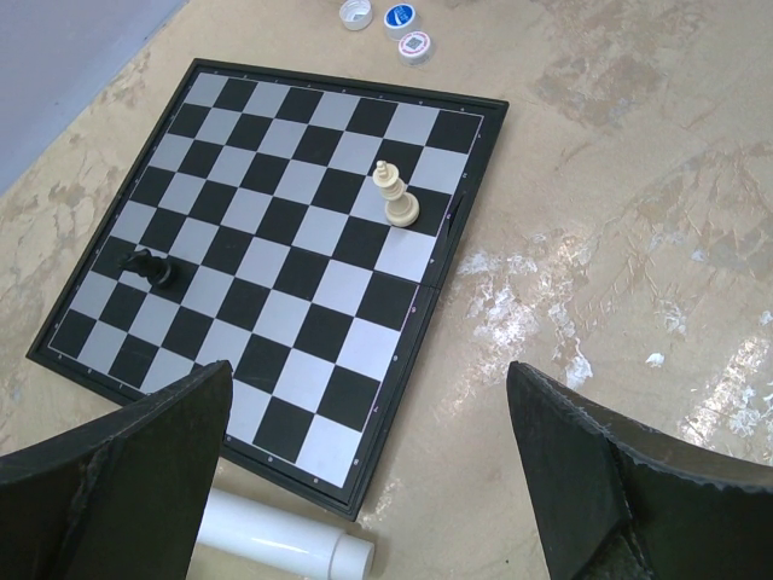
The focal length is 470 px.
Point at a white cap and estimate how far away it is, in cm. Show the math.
Location: (414, 47)
Edges: (399, 48), (433, 48)
Size in the image = 433 - 399 = 34 px
Real size ≈ 3.0 cm
Depth = focal length × real size / size in the image = 470 × 3.0 / 34 = 41.5 cm
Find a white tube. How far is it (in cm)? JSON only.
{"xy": [254, 531], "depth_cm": 29.0}
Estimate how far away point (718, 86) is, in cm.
34.2
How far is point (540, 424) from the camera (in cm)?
11.5
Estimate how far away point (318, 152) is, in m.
0.384
